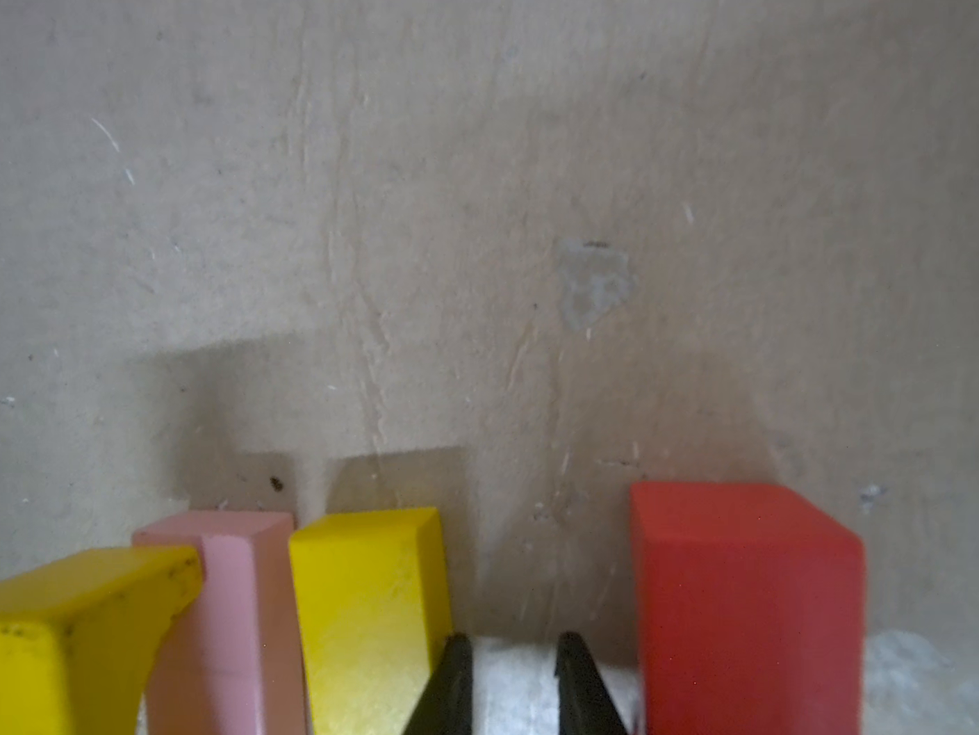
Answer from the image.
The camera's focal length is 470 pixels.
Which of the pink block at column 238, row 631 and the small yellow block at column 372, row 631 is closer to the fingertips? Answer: small yellow block
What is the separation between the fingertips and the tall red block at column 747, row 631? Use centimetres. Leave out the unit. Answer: 4.8
